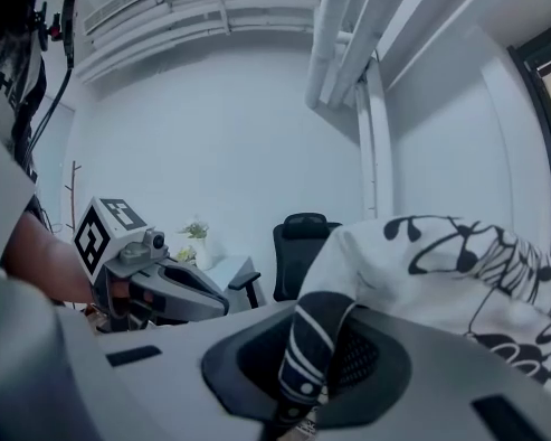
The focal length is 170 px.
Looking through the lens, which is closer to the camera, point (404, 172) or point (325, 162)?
point (404, 172)

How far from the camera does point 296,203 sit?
4.321ft

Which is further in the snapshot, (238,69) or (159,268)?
(238,69)

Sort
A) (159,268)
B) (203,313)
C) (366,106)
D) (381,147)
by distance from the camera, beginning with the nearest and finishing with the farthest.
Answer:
(203,313) → (159,268) → (381,147) → (366,106)

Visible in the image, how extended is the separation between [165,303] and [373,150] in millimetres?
1098

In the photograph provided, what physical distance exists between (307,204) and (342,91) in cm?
92.5

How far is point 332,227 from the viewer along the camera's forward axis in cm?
113.3

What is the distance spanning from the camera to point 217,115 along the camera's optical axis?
4.418ft

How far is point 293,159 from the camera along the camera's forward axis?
1.311 metres

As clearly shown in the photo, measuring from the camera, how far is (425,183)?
64.8 cm

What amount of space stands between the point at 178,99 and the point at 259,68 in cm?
83.0

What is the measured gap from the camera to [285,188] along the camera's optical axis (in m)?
1.321

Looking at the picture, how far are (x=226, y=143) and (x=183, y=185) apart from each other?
497 millimetres

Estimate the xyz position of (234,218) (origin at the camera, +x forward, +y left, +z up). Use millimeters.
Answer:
(1356, 330, 13)

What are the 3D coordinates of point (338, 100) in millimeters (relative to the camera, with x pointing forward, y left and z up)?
(1134, -470, 989)

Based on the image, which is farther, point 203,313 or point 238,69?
point 238,69

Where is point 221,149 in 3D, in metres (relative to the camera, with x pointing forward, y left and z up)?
(1.350, 0.458, 0.583)

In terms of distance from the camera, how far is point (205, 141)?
1.360 m

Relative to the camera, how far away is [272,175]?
1326 millimetres

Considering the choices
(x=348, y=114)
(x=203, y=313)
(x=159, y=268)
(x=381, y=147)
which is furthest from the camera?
(x=348, y=114)

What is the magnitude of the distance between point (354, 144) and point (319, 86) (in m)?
0.563

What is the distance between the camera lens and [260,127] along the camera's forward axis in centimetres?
132.2

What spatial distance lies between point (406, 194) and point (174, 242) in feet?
5.895
